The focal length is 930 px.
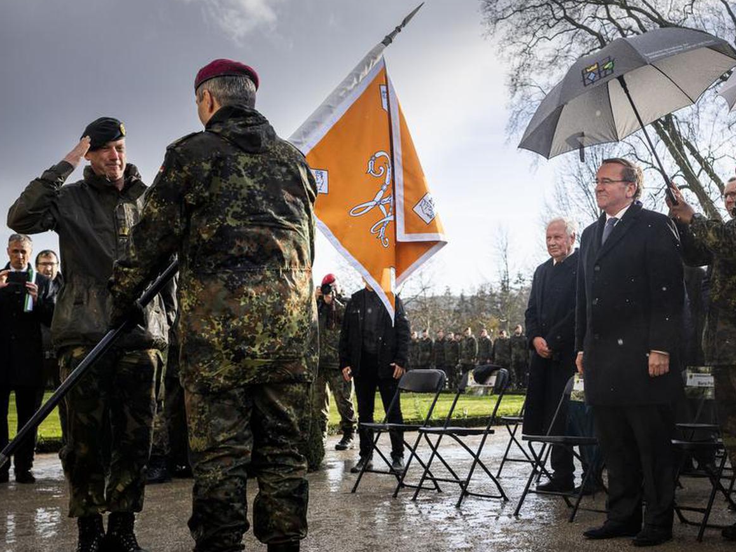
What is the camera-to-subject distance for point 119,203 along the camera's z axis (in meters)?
5.17

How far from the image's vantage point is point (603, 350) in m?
5.66

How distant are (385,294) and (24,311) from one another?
14.9 ft

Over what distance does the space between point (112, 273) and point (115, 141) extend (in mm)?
1305

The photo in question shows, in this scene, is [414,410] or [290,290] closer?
[290,290]

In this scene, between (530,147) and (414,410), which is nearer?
(530,147)

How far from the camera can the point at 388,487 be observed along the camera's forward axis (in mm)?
8139

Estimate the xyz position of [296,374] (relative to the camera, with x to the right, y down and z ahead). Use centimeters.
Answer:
(-29, 41, 388)

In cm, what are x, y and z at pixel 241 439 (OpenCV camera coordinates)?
(-51, 66, 380)

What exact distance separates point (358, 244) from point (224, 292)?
2.48m

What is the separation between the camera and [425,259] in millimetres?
6400

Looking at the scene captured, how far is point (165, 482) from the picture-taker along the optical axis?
8662 mm

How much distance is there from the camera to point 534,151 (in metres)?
6.82

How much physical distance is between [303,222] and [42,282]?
6.26 meters

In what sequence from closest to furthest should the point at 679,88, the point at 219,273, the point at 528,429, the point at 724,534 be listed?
the point at 219,273, the point at 724,534, the point at 679,88, the point at 528,429

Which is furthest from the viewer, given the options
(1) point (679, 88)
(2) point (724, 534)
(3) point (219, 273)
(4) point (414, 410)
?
(4) point (414, 410)

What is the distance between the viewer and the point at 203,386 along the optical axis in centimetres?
377

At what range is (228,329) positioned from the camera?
3766 millimetres

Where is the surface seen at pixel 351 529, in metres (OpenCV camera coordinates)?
(-0.10, 1.63, 5.98)

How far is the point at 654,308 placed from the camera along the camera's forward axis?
18.2ft

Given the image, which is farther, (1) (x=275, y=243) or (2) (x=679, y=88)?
(2) (x=679, y=88)

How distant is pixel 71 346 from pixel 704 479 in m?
6.21

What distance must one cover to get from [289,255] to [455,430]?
3.49 metres
